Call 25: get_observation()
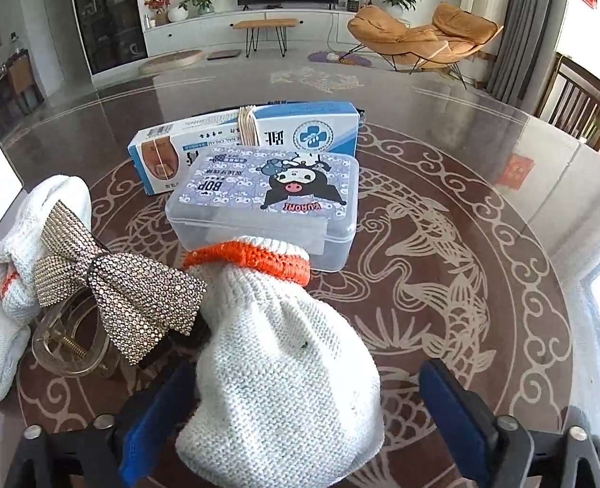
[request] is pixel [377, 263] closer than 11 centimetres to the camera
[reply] No
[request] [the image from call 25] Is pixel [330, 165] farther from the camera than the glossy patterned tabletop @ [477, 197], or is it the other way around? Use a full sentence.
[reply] In terms of distance to the camera, between pixel [330, 165] and the glossy patterned tabletop @ [477, 197] the larger belongs to the glossy patterned tabletop @ [477, 197].
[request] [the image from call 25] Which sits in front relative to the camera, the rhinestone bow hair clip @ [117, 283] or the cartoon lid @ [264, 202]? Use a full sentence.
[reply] Comparing how far the rhinestone bow hair clip @ [117, 283] and the cartoon lid @ [264, 202] are from the camera, the nearer is the rhinestone bow hair clip.
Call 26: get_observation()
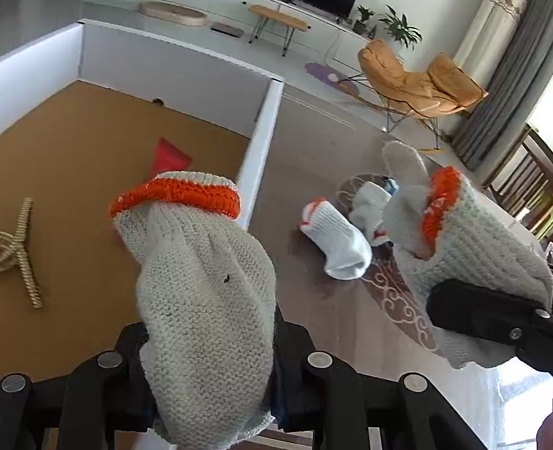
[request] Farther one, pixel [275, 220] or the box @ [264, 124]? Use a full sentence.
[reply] For pixel [275, 220] versus the box @ [264, 124], the deeper object is pixel [275, 220].
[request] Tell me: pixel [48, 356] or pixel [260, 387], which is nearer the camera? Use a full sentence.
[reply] Comparing pixel [48, 356] and pixel [260, 387], the smaller distance from the camera belongs to pixel [260, 387].
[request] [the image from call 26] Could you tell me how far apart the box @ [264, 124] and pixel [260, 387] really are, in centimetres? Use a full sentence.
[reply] Going straight from the box @ [264, 124] to pixel [260, 387] covers 25.7 centimetres.
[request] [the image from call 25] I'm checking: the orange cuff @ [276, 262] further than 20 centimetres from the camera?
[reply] No
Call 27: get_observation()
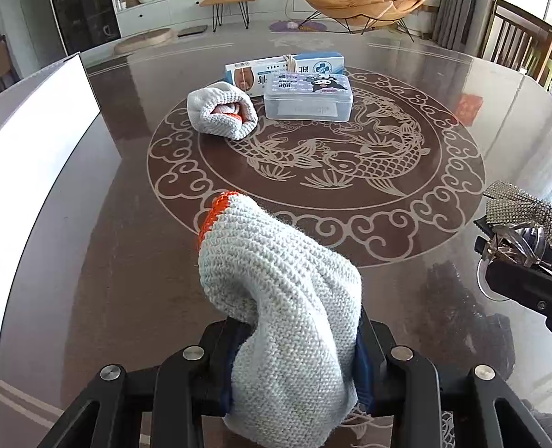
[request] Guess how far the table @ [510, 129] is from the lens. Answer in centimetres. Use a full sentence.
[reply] The estimated depth of the table @ [510, 129] from the camera is 29.7 centimetres.
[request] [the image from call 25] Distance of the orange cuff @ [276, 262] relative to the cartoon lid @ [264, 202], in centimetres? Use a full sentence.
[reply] The direct distance between the cartoon lid @ [264, 202] and the orange cuff @ [276, 262] works out to 3.4 centimetres.
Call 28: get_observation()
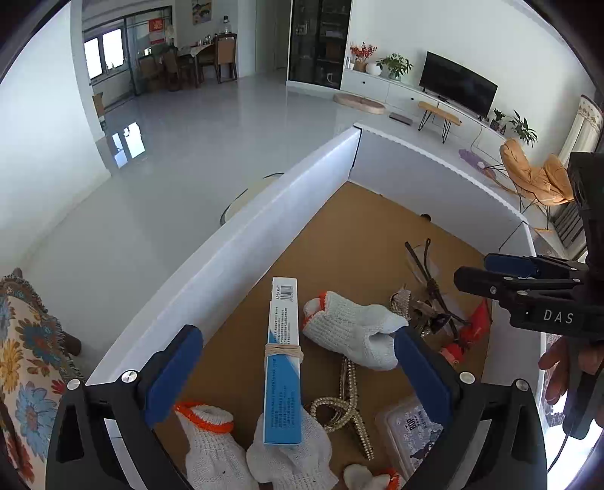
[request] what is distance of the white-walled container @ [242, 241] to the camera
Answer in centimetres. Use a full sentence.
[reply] The distance between the camera and the white-walled container @ [242, 241] comes out to 18.2 centimetres.
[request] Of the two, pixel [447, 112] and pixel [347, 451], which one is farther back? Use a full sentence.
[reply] Comparing how far pixel [447, 112] and pixel [347, 451] are from the camera, the farther is pixel [447, 112].
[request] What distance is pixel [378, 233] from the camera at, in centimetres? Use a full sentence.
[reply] Pixel [378, 233] appears at a camera distance of 27.5 centimetres.
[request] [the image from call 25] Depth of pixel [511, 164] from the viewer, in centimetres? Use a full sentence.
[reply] Pixel [511, 164] lies at roughly 22.2 centimetres from the camera.
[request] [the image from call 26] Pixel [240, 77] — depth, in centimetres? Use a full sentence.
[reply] From the look of it, pixel [240, 77] is 37.9 centimetres from the camera.
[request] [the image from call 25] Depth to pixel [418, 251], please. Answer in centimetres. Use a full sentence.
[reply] The depth of pixel [418, 251] is 15.0 centimetres.
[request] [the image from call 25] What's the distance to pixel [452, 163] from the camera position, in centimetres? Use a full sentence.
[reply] The distance between the camera and pixel [452, 163] comes out to 20.8 centimetres.
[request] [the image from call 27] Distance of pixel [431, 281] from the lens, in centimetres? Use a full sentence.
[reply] The distance between the camera and pixel [431, 281] comes out to 17.7 centimetres.
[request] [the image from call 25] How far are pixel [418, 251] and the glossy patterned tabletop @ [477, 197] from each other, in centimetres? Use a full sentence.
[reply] The distance from pixel [418, 251] to the glossy patterned tabletop @ [477, 197] is 8.3 centimetres.
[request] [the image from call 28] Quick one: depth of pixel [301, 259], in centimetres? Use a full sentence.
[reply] Relative to the camera, pixel [301, 259] sits at a depth of 24.5 centimetres.
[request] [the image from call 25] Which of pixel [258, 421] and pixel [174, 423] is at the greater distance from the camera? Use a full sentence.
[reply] Comparing how far pixel [258, 421] and pixel [174, 423] are from the camera, the farther is pixel [174, 423].
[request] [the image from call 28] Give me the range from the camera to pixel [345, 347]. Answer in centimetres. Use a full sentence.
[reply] Along the camera's viewing axis, pixel [345, 347] is 16.0 centimetres out.
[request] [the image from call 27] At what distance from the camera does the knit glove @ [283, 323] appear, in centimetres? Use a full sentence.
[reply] The knit glove @ [283, 323] sits 7.7 centimetres from the camera.
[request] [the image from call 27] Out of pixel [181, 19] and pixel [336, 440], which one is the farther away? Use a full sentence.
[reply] Between pixel [181, 19] and pixel [336, 440], the greater distance from the camera belongs to pixel [181, 19].
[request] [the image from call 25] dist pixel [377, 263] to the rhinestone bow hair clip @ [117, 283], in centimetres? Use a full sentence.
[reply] A string stretched from pixel [377, 263] to the rhinestone bow hair clip @ [117, 283] would measure 11.7 centimetres.
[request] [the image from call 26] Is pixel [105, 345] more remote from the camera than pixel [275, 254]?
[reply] No
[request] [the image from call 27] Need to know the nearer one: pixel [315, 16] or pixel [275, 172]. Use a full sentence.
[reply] Of pixel [275, 172] and pixel [315, 16], the one nearer the lens is pixel [275, 172].
